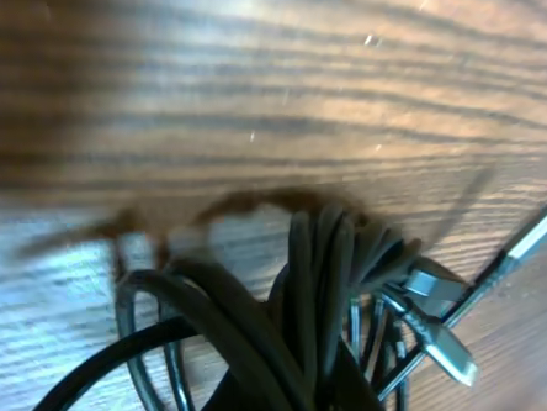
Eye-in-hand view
The spot at x=150, y=285 sits 8.3 centimeters from the camera.
The distance separating the spot at x=134, y=251 and the spot at x=384, y=249 is roughly 7.2 centimeters.
The additional distance from the camera to the spot at x=455, y=286, beyond the spot at x=230, y=56, is 4.2 centimeters.
